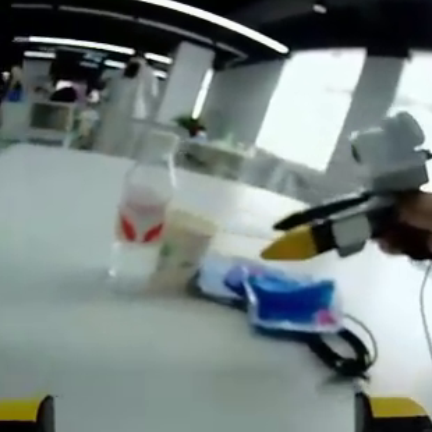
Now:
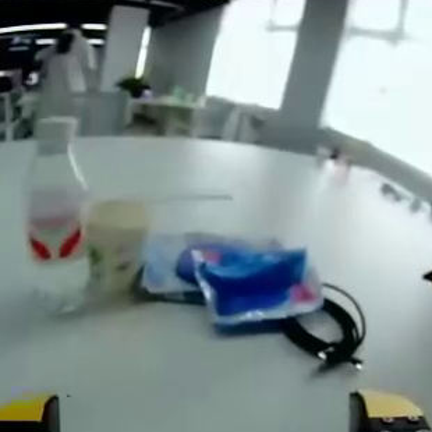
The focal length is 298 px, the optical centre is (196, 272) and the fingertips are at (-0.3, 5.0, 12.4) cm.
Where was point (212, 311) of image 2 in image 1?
[254, 314]
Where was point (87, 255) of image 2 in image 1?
[160, 248]
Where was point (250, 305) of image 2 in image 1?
[284, 317]
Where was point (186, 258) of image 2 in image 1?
[234, 272]
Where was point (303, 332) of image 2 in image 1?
[324, 346]
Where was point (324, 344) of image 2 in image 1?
[340, 358]
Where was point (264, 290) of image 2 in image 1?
[296, 308]
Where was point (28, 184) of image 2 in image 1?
[133, 176]
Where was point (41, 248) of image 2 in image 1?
[129, 229]
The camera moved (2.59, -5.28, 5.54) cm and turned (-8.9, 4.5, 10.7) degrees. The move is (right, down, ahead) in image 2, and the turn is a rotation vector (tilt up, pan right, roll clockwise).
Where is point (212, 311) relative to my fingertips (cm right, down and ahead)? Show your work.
Same point in image 1: (254, 314)
Lens distortion: small
Without the rotation = (254, 314) rotated by (8.9, -4.5, -10.7) degrees = (232, 258)
Parallax in y = 258 - 311 = -53 px
Pixels from centre = 258 - 272 = -14 px
Depth = (focal length * move down - pixels from centre * move ahead) / parallax = (298 * (-5.28) - (-14) * 5.54) / (-53) = (-1573.44 - (-77.56)) / (-53) = -1495.88 / (-53) = 28.2 cm
Right of the camera = (x - centre x) * depth / focal length = (212 - 196) * 28.2 / 298 = 1.5 cm
Down from the camera = (y - centre y) * depth / focal length = (311 - 272) * 28.2 / 298 = 3.7 cm
From the fingertips = (right, down, depth) - fingertips = (1.5, 3.7, 28.2) - (-0.3, 5.0, 12.4) = (1.8, -1.3, 15.8) cm
Would the fingertips close on that exact spot? no
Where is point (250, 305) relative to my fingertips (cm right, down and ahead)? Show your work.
Same point in image 1: (284, 317)
Lens distortion: small
Without the rotation = (284, 317) rotated by (8.9, -4.5, -10.7) degrees = (261, 256)
Parallax in y = 256 - 305 = -49 px
Pixels from centre = 256 - 272 = -16 px
Depth = (focal length * move down - pixels from centre * move ahead) / parallax = (298 * (-5.28) - (-16) * 5.54) / (-49) = (-1573.44 - (-88.64)) / (-49) = -1484.8 / (-49) = 30.3 cm
Right of the camera: about 5.6 cm
Down from the camera: about 3.5 cm
From the fingertips = (right, down, depth) - fingertips = (5.6, 3.5, 30.3) - (-0.3, 5.0, 12.4) = (5.9, -1.5, 17.9) cm
Would the fingertips close on that exact spot? no
